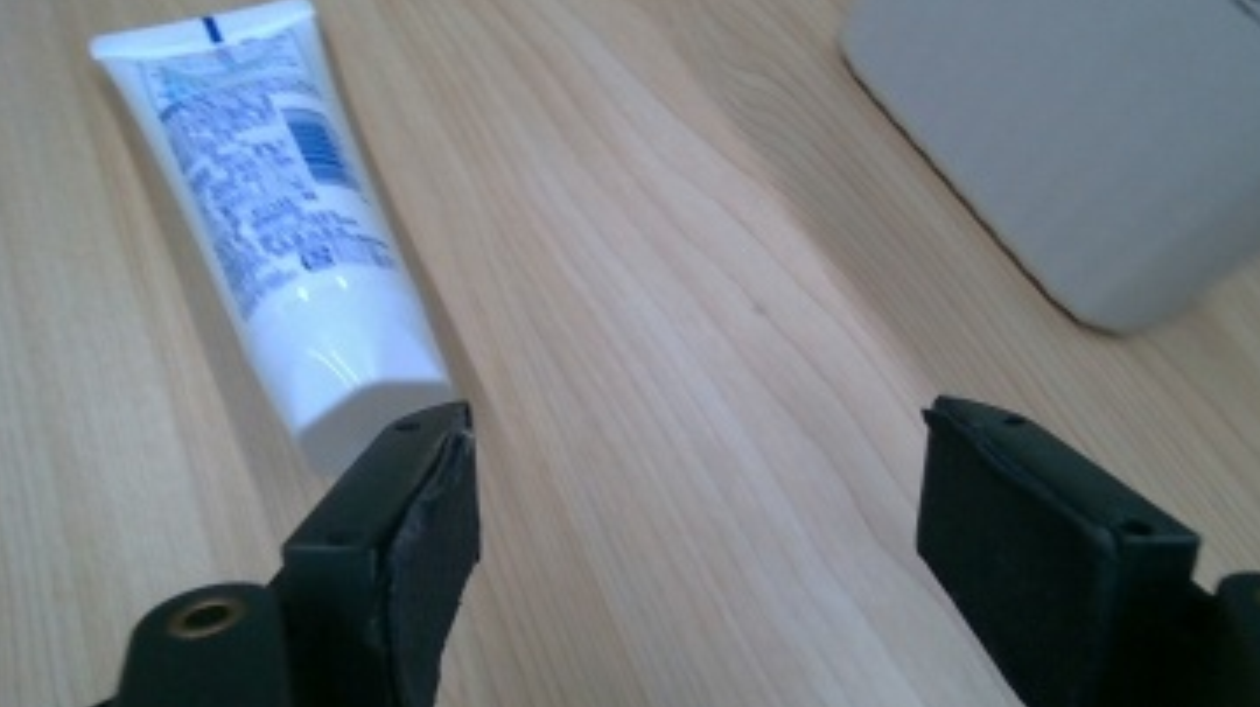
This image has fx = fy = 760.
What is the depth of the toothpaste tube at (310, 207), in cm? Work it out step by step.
Physical span ~ 4.4 cm
Endpoints: (206, 261), (368, 178)
Span in the image = sqrt((368 - 206)**2 + (261 - 178)**2) = 182 px
Depth = focal length * physical span / span in the image = 760 * 4.4 / 182 = 18.4 cm
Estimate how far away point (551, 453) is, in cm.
19.0
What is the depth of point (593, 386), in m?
0.199
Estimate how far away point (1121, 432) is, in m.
0.213
